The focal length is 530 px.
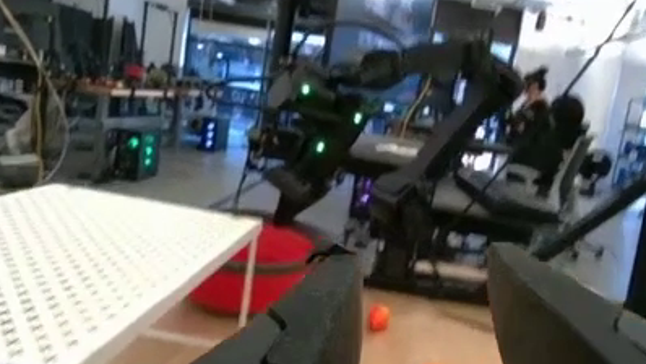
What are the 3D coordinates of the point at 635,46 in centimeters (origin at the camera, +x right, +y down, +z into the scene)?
(281.1, -122.0, 442.9)

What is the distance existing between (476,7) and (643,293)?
468.5 cm

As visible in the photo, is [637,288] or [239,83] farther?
[239,83]

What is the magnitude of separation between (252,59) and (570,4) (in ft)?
10.56

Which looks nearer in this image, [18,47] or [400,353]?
[400,353]

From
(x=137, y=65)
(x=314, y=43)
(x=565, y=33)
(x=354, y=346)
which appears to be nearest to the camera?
(x=354, y=346)

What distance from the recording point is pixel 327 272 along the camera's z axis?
0.299 feet

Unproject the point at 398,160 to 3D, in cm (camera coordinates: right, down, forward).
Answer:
(17.6, -5.1, 120.4)

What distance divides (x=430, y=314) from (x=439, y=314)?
0.042 feet

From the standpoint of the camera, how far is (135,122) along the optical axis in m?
5.04

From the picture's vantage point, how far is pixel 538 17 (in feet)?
15.61

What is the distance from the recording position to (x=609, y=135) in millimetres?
4526

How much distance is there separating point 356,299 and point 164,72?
18.811ft

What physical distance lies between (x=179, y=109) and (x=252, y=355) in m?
5.71

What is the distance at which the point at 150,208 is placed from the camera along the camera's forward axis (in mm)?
518

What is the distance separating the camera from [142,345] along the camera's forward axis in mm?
537

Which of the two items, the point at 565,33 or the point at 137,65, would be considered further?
the point at 137,65

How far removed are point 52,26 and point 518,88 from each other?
4.65m

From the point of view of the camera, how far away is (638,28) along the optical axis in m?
4.43

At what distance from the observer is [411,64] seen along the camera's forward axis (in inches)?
27.52

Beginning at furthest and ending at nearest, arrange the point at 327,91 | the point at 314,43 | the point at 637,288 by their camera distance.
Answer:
the point at 314,43, the point at 637,288, the point at 327,91

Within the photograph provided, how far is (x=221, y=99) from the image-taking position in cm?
560.4

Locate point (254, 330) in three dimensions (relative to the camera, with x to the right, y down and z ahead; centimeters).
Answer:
(-0.9, 1.9, 7.1)
